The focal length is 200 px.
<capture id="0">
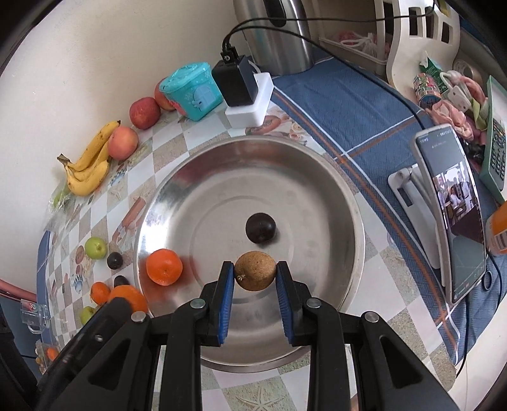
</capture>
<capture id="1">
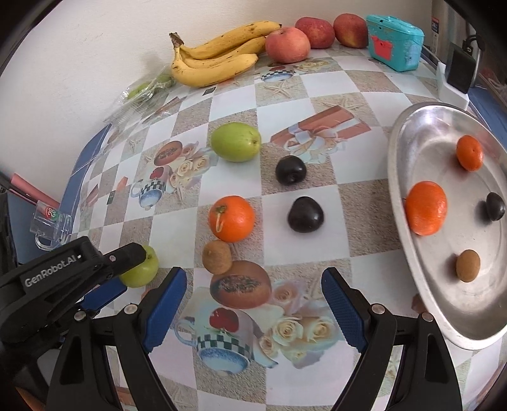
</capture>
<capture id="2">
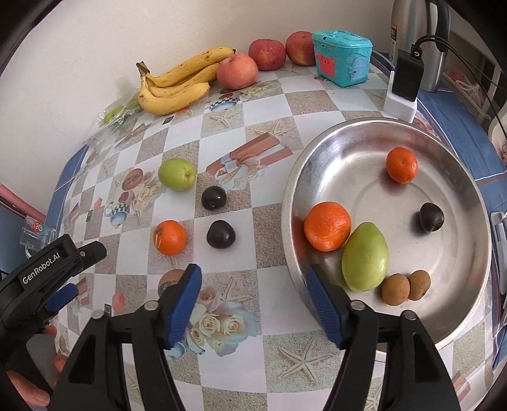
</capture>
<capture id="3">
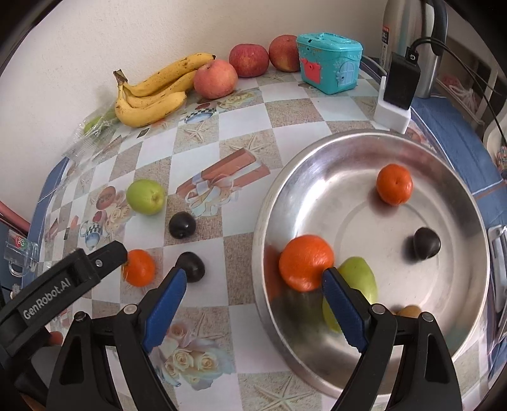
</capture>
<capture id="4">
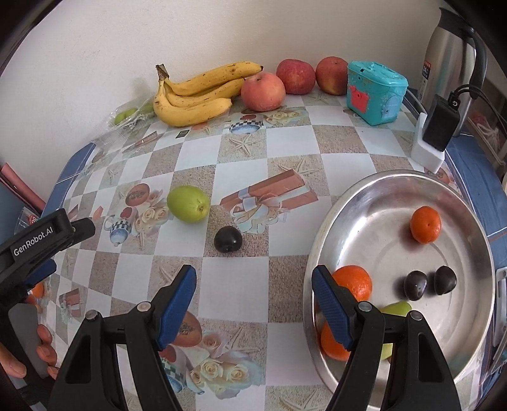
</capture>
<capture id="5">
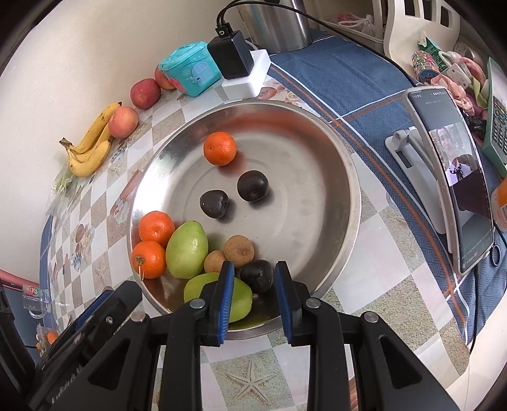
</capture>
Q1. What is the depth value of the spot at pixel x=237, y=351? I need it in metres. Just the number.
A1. 0.143

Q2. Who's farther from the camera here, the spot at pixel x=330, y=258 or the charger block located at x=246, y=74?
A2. charger block located at x=246, y=74

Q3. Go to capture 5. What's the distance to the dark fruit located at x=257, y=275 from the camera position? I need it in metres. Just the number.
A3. 0.140

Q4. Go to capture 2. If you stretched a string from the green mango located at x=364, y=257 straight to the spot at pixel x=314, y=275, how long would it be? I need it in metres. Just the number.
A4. 0.050

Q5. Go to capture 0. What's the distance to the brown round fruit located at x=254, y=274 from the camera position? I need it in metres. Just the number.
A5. 0.112

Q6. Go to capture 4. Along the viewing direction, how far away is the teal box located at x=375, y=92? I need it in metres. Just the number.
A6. 0.181

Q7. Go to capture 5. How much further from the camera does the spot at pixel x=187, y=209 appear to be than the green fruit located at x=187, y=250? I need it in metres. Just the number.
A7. 0.053

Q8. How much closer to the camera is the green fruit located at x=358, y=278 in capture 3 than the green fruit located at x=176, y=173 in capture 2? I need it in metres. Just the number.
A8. 0.093

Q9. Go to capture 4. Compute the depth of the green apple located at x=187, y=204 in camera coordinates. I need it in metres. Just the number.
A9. 0.185

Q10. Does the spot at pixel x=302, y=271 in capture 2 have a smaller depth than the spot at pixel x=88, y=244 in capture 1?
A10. no

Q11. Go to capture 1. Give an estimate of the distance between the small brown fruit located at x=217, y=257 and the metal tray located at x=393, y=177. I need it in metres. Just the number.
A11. 0.139

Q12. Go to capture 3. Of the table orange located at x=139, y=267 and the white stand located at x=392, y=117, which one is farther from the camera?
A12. white stand

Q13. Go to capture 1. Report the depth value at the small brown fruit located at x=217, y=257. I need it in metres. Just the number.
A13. 0.140

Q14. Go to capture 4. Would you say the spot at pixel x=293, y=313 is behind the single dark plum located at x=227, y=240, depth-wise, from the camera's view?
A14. no

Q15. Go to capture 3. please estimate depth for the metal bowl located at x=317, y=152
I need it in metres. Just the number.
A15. 0.152

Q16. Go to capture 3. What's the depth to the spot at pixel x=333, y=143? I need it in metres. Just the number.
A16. 0.151

